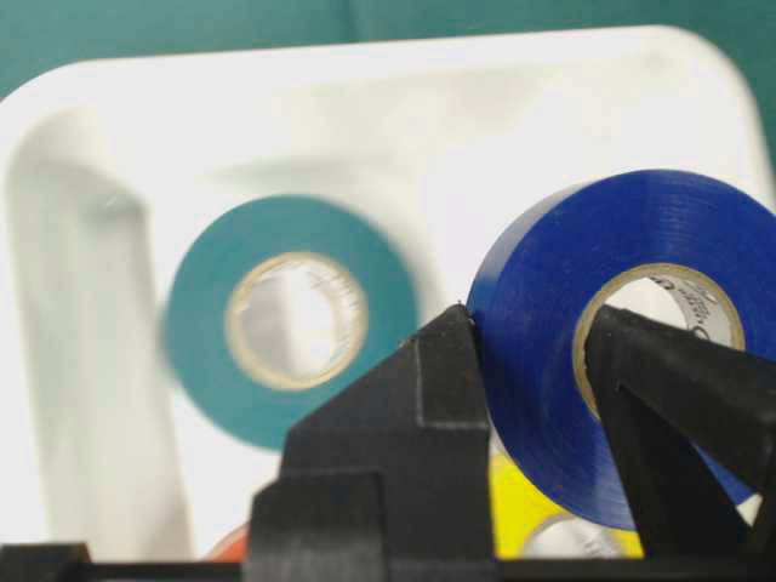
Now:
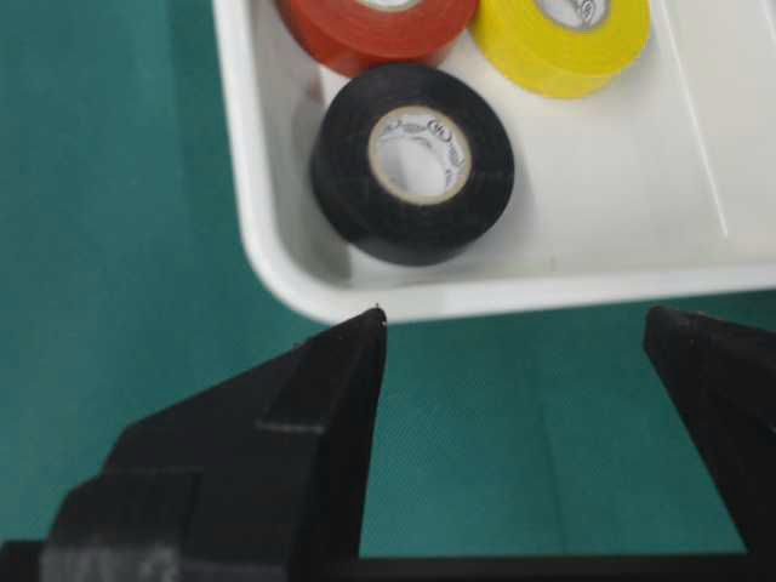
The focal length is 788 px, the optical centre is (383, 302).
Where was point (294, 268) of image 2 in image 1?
out of view
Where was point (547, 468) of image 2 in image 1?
out of view
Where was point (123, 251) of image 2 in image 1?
out of view
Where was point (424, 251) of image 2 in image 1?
out of view
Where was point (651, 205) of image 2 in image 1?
out of view
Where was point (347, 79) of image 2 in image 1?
out of view
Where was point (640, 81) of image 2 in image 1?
out of view
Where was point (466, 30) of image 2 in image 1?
out of view
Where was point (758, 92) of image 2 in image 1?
out of view
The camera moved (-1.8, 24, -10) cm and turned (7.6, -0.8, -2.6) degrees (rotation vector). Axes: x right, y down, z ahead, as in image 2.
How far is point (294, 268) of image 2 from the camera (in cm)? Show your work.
Same point in image 1: out of view, so can't triangulate
Depth by eye ≈ 22.6 cm
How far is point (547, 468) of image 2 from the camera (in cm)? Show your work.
Same point in image 1: out of view, so can't triangulate
Depth by eye ≈ 27.7 cm
